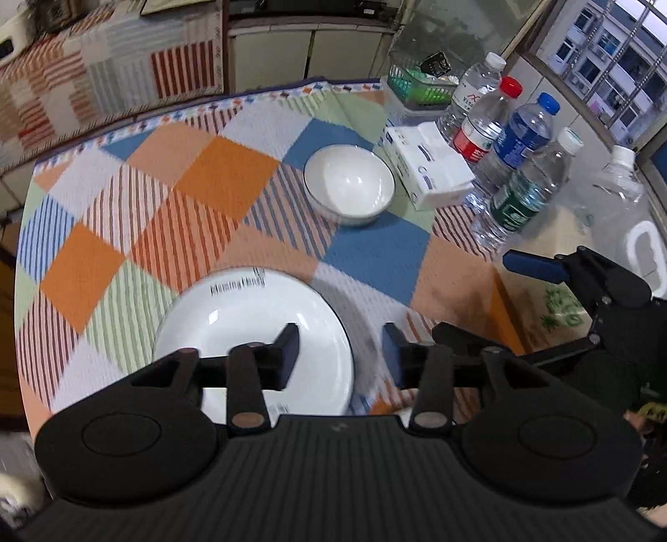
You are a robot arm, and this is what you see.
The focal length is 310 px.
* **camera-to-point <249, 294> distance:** 32.1 cm
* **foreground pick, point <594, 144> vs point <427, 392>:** Point <427, 392>
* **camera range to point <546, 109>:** 28.7 cm
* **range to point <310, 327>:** 31.8 cm
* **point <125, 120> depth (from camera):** 99.3 cm
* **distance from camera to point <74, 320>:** 28.9 cm
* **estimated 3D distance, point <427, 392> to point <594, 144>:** 87.3 cm
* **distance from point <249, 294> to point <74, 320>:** 25.4 cm
